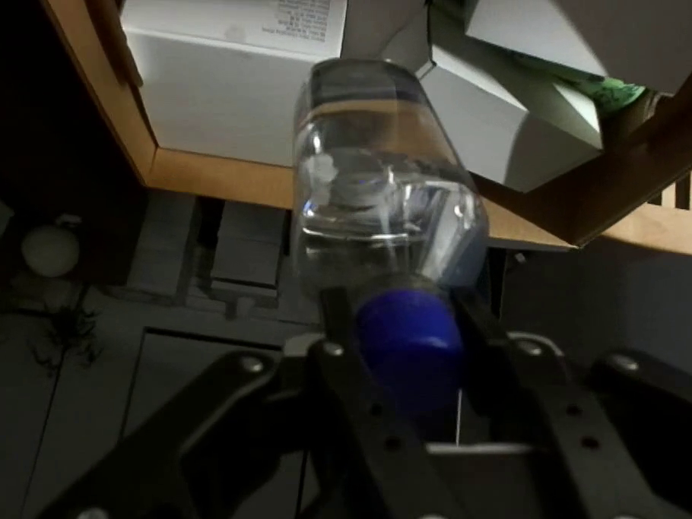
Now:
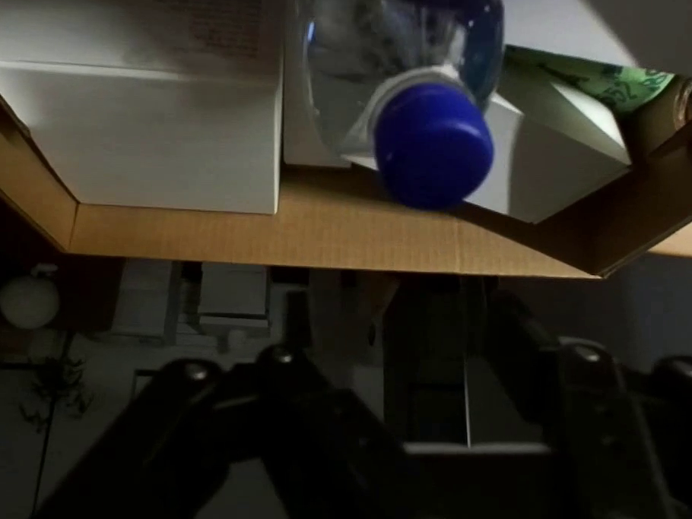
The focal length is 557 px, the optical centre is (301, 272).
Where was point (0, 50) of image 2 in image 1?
[138, 19]
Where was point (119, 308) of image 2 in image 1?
[134, 265]
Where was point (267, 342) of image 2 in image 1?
[275, 313]
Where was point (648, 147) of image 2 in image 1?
[620, 138]
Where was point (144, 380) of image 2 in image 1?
[152, 337]
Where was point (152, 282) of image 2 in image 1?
[169, 243]
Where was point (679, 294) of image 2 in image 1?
[669, 294]
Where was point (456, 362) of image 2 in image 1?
hidden
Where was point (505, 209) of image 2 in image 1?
[502, 180]
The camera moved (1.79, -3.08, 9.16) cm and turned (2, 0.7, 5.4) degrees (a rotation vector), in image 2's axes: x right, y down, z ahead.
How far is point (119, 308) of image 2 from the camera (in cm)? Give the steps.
In image 1: (134, 265)
Lens distortion: small
With the camera's turn undone = (134, 265) rotated by (-2, -0.7, -5.4) degrees = (127, 301)
Parallax in x = 127 - 119 = 8 px, too small to triangulate
Depth by eye ≈ 284.7 cm
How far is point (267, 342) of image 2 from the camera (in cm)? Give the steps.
In image 1: (275, 313)
Lens distortion: small
With the camera's turn undone = (275, 313) rotated by (-2, -0.7, -5.4) degrees = (273, 335)
Parallax in y = 335 - 342 = -7 px, too small to triangulate
Depth by eye ≈ 313.7 cm
